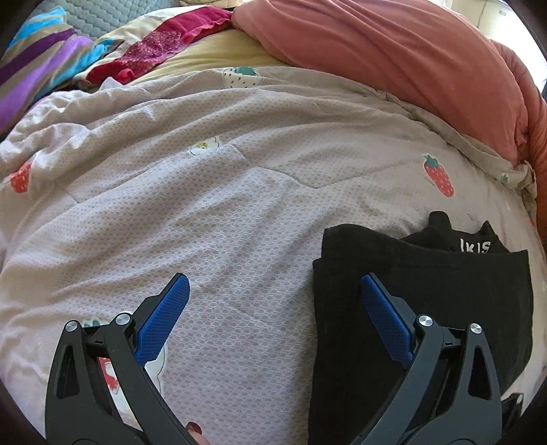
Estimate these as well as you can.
Check which of the spot at (x=330, y=212) and the spot at (x=392, y=97) is farther from the camera.
Answer: The spot at (x=392, y=97)
What depth does the camera see the spot at (x=278, y=163) at, in mm?
Answer: About 192 millimetres
Let me know the depth of the spot at (x=125, y=104). In mm, please.
Answer: About 200 millimetres
How far away from the viewer does the spot at (x=348, y=322) sit, in mm?
Answer: About 107 millimetres
If I drew a straight line from the spot at (x=369, y=346) to the spot at (x=125, y=104), how long would it be, in mm?
Answer: About 360 millimetres
How much greater is the camera distance to the spot at (x=299, y=295) than to the spot at (x=369, y=346), in mm?
Answer: About 36 millimetres
Using depth, how far is the spot at (x=330, y=212) from the spot at (x=348, y=322), in mm?
Answer: About 94 millimetres
